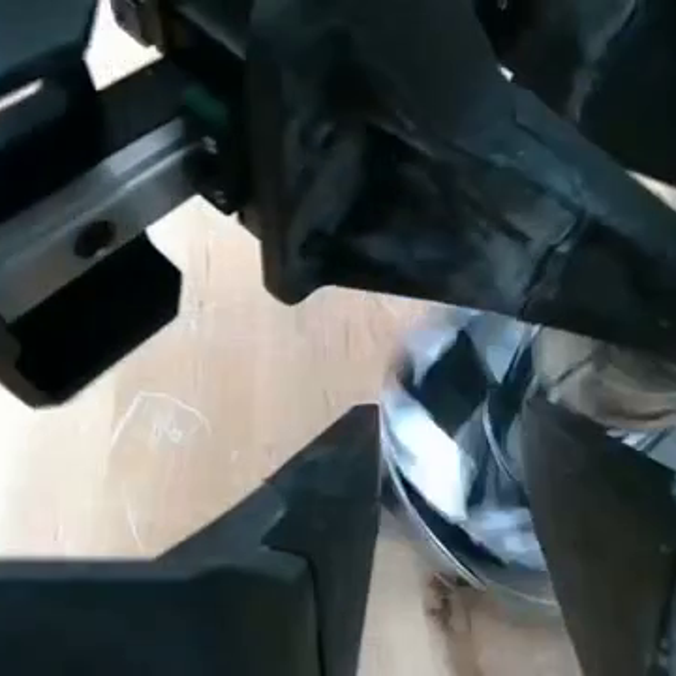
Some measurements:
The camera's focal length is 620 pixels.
Operator: Where along the depth axis is the socket at column 462, row 442, counting from the camera? I need it in centimetres. A rough figure will do.
Robot: Approximately 19 cm.
Operator: How far left or right of the fingertips is the socket at column 462, row 442? I need it in centimetres. A rough figure will do.
Robot: Right by 1 cm.
